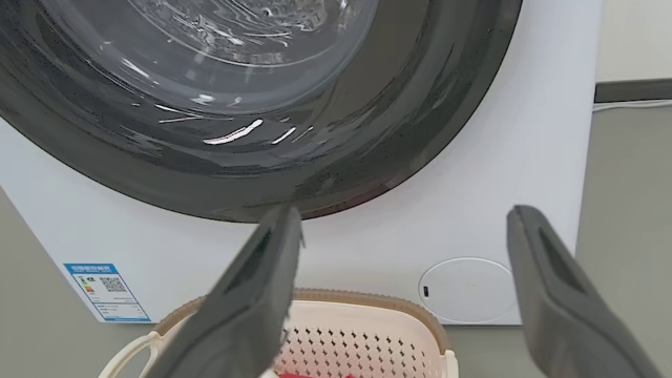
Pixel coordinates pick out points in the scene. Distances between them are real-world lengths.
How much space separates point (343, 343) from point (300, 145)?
219 millimetres

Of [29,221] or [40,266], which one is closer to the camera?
[29,221]

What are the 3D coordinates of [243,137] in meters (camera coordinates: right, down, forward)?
(-0.079, -0.045, 0.453)

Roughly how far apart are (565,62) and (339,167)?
0.648 ft

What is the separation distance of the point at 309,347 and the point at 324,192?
0.185 meters

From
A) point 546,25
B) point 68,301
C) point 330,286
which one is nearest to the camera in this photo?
point 546,25

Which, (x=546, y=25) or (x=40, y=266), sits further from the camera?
(x=40, y=266)

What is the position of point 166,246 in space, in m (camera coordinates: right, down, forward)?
(-0.181, 0.061, 0.590)

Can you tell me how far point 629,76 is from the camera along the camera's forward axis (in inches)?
33.50

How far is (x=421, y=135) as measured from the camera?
0.391 meters

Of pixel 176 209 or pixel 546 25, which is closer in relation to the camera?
pixel 546 25

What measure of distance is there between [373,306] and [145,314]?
0.332 meters

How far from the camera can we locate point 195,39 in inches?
17.70

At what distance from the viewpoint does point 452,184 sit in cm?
46.1

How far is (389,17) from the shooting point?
0.342 metres

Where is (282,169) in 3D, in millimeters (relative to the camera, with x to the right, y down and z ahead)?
(-44, -17, 452)

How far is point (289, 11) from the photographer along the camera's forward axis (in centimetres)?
41.5

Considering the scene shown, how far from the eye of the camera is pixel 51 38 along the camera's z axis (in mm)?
444

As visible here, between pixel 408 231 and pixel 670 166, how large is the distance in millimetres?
501

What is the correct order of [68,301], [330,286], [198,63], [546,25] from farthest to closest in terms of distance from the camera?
[68,301]
[330,286]
[198,63]
[546,25]

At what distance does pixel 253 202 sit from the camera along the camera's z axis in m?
0.478

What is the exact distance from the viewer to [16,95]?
0.461m

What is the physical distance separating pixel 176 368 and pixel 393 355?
1.544 ft
